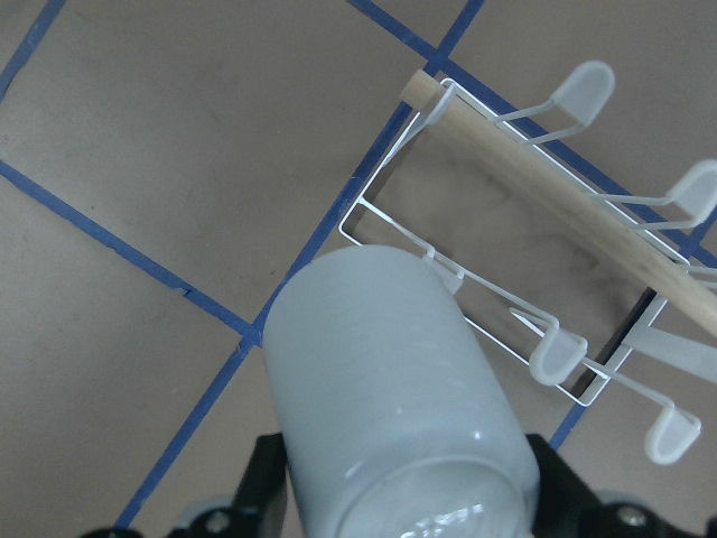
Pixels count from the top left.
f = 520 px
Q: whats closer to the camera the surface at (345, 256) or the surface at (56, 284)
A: surface at (345, 256)
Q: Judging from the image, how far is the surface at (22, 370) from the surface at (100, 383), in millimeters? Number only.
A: 55
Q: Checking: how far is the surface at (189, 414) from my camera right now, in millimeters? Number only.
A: 377
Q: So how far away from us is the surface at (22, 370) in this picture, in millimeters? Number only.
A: 368
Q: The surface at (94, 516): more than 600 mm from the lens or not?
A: no
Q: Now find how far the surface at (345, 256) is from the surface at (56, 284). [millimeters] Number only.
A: 290
